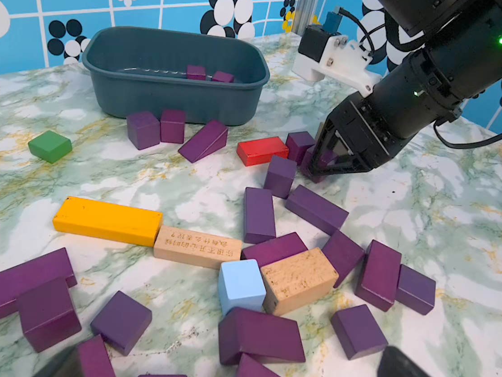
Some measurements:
In the picture, would the long purple brick at (378, 279) be moved right or left to get to the long purple bar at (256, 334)?

left

in the photo, which way should the gripper shift sideways to get out of the way of the light-blue cube at (241, 281)?

left

